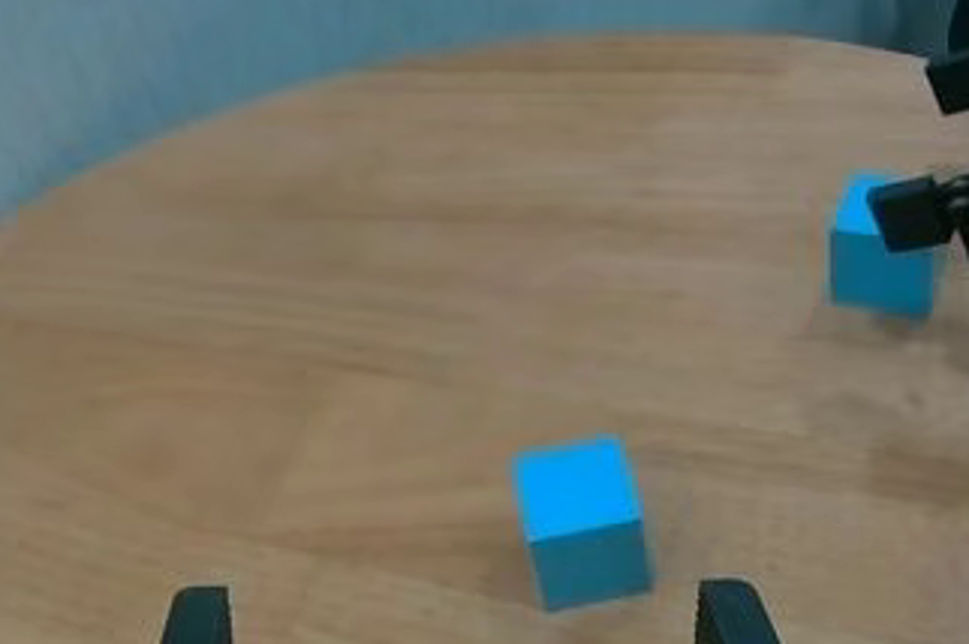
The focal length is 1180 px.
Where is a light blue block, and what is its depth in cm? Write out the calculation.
Location: (579, 507)
Opposite edges: (566, 446), (598, 599)
Size in the image = √((598 - 566)² + (599 - 446)²) = 156 px
Physical size ≈ 4.1 cm
Distance from the camera = focal length · physical size / size in the image = 1180 · 4.1 / 156 = 31.0 cm
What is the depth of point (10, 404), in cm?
44.4
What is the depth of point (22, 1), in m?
0.543
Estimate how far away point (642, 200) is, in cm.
44.7
